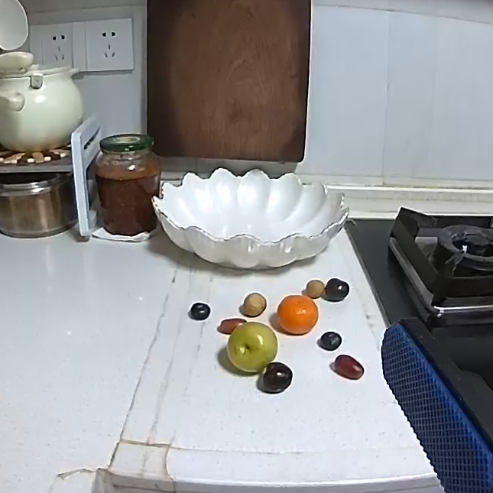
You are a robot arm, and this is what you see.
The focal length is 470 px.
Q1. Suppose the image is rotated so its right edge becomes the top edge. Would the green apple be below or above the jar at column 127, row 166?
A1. above

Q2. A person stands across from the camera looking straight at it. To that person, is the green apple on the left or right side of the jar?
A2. left

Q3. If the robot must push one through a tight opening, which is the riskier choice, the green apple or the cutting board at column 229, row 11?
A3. the cutting board

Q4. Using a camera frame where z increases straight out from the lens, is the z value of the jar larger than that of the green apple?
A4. yes

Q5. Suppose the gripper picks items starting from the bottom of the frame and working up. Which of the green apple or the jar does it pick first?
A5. the green apple

